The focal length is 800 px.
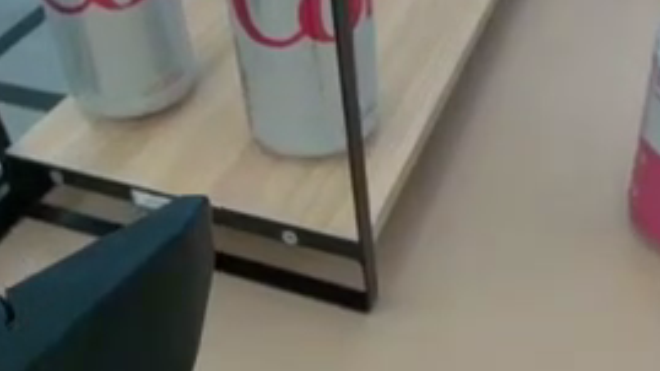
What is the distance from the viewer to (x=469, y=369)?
0.35m

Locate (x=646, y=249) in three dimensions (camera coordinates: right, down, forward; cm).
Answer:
(15.8, 3.2, 39.1)

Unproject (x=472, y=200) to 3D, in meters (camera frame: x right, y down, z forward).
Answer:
(0.077, 0.007, 0.427)

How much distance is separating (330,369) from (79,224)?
0.16 metres

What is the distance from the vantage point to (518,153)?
17.70 inches

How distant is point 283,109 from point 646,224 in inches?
7.30

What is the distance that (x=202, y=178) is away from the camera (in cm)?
38.5

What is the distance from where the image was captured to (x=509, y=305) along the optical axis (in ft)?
1.23

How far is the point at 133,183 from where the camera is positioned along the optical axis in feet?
1.27

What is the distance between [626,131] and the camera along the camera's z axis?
0.46m

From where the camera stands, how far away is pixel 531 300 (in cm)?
37.6

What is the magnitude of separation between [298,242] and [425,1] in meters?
0.22

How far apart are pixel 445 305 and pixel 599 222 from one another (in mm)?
97

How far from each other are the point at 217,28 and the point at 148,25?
0.11 meters

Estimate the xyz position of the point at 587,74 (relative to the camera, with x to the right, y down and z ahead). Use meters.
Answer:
(0.166, -0.071, 0.496)

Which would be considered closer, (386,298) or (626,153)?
(386,298)

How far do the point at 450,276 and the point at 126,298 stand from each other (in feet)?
1.05

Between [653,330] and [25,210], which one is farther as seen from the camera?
[25,210]

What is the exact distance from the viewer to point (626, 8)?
55.0cm

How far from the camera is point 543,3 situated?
1.840ft
